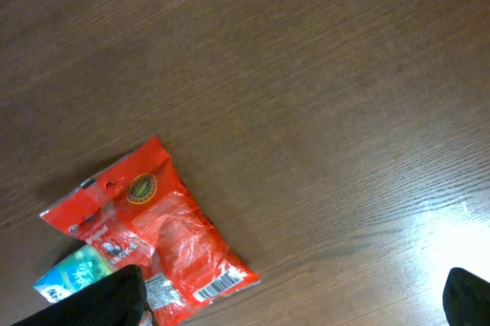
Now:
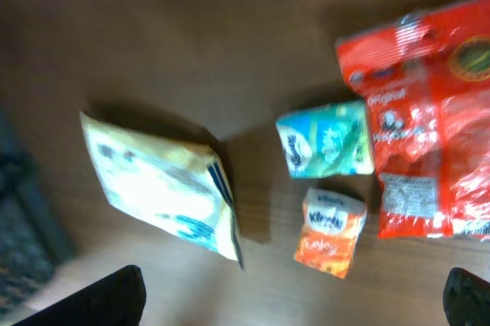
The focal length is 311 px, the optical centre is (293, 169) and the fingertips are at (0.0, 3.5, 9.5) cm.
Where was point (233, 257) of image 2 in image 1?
out of view
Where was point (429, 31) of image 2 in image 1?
[108, 182]
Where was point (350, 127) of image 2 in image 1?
[90, 262]
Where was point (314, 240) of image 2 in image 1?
out of view
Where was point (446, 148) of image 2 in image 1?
[158, 248]
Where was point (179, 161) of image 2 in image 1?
out of view
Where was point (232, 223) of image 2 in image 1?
out of view
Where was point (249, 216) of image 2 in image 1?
out of view
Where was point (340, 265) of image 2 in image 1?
out of view
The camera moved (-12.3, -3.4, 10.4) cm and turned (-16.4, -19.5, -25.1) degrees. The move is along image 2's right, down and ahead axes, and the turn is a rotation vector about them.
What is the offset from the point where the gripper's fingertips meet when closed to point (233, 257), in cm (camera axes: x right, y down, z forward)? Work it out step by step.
In image 1: out of view, so can't triangulate
Depth ≈ 33.3 cm
Right of the camera = (x − centre x) × depth / focal length = (233 − 293) × 33.3 / 311 = -6.4 cm
Down from the camera = (y − centre y) × depth / focal length = (257 − 169) × 33.3 / 311 = 9.4 cm
Offset = (right, down, depth) − fingertips = (-6.4, 9.4, 33.3) − (0.0, 3.5, 9.5) = (-6.4, 5.9, 23.8) cm
Between the fingers? no
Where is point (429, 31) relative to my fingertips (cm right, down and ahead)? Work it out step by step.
In image 1: (108, 182)
Lens distortion: small
Without the rotation = (108, 182) rotated by (16.4, 19.5, 25.1) degrees = (252, 44)
Shift in x = 252 − 429 = -177 px
Pixels from centre = 252 − 293 = -41 px
Depth = (focal length × move right − pixels from centre × move ahead) / shift = (311 × (-12.3) − (-41) × 10.4) / (-177) = (-3825.3 − (-426.4)) / (-177) = -3398.9 / (-177) = 19.2 cm
Right of the camera = (x − centre x) × depth / focal length = (429 − 293) × 19.2 / 311 = 8.4 cm
Down from the camera = (y − centre y) × depth / focal length = (31 − 169) × 19.2 / 311 = -8.5 cm
Offset = (right, down, depth) − fingertips = (8.4, -8.5, 19.2) − (0.0, 3.5, 9.5) = (8.4, -12.0, 9.7) cm
Between the fingers? no
